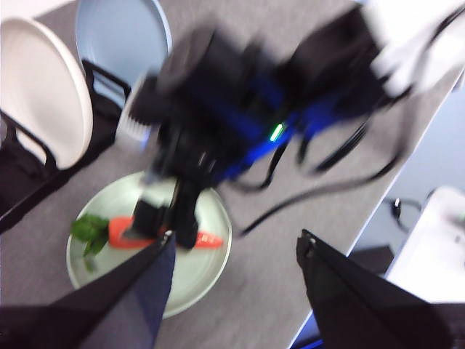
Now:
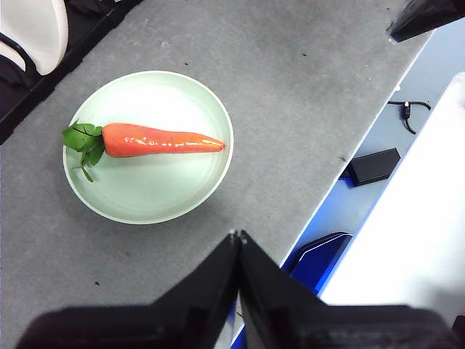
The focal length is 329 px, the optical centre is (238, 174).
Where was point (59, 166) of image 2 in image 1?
[61, 254]
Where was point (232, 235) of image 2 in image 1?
on the gripper
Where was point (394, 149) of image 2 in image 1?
[387, 247]
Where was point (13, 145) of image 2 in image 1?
[20, 231]
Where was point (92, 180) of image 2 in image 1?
[91, 270]
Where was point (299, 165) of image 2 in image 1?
[293, 266]
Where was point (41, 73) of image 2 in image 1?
[59, 168]
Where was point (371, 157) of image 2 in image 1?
[365, 254]
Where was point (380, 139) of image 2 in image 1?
[373, 236]
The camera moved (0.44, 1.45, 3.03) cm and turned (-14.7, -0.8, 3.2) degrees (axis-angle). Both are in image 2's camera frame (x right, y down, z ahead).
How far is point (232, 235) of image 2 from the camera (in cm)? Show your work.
Same point in image 1: it moves with the camera, so can't triangulate
Estimated depth: about 12.5 cm
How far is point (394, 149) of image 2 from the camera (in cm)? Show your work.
Same point in image 1: (387, 247)
Lens distortion: small
Corrected for the turn = (387, 247) rotated by (14.7, 0.8, -3.2) degrees = (391, 153)
Parallax in y = 153 - 149 = 4 px, too small to triangulate
Estimated depth: about 124.3 cm
